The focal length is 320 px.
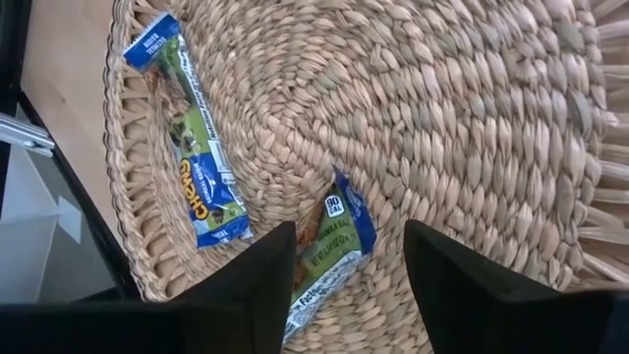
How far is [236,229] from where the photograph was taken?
0.169 metres

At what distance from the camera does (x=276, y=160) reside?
6.64 inches

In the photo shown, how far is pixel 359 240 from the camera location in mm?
121

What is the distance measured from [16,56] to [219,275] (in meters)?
0.455

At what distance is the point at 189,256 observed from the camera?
8.65 inches

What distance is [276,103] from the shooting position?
0.542 ft

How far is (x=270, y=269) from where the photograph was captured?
72mm

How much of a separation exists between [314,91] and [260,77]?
0.115 feet

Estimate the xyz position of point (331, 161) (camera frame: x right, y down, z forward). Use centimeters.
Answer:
(0.5, -0.8, 15.0)

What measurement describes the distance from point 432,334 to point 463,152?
0.065 m

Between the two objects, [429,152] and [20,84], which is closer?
[429,152]

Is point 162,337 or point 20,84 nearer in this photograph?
point 162,337

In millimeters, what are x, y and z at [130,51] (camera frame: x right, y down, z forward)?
(-117, -78, 194)

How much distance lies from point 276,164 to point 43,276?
121.92 inches

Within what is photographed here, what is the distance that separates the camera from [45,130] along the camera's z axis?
1.120 ft

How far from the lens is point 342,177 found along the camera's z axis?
13.9 cm

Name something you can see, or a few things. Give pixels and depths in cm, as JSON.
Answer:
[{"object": "green-and-blue granola bar", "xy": [333, 247], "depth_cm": 12.6}]

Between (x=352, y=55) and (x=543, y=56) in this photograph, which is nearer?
(x=543, y=56)
